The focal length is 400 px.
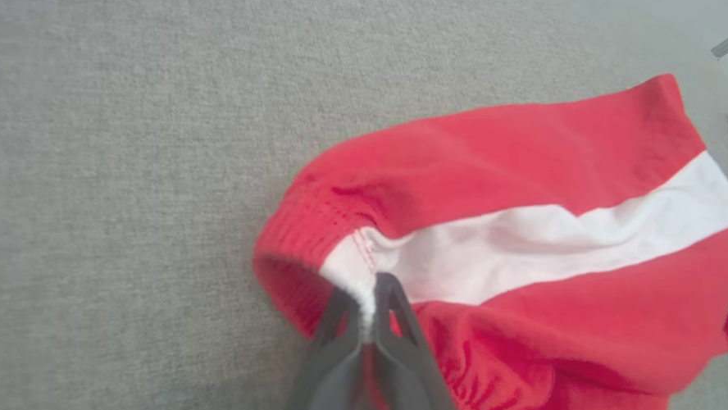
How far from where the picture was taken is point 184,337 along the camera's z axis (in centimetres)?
10.5

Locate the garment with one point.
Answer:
(549, 230)

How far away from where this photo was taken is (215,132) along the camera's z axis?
0.134 m

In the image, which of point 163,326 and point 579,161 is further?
point 579,161

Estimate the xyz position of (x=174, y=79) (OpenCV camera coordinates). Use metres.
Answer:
(-0.063, -0.041, 0.137)

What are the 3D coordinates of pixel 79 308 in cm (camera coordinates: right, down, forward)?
(-7.0, 2.6, 9.8)

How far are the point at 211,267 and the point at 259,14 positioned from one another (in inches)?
4.22

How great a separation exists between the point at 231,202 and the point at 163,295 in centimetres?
3.3

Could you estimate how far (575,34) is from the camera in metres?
0.287

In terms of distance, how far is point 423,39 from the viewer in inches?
7.94

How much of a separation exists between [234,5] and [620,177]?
0.195m

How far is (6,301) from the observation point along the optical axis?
0.093 m

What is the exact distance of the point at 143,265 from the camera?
108 millimetres

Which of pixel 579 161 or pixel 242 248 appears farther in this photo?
pixel 579 161

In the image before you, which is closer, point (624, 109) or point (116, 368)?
point (116, 368)

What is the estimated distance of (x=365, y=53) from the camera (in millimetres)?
179

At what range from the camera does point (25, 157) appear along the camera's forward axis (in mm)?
108

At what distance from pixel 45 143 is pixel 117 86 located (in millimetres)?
28
